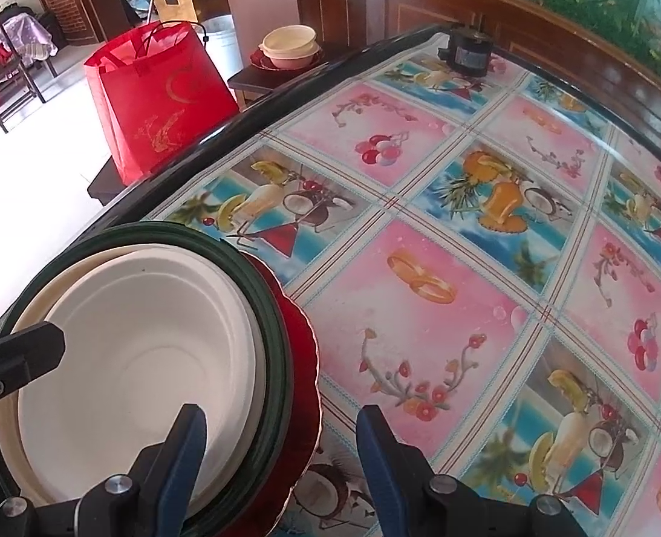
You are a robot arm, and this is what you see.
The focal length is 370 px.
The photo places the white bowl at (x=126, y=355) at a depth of 6.9 inches.
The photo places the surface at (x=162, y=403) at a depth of 6.6 inches.
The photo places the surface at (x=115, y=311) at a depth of 6.7 inches.
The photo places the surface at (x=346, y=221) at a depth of 11.0 inches.
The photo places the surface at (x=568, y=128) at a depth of 14.7 inches.
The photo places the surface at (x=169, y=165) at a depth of 12.3 inches.
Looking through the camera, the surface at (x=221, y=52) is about 60.1 inches away.
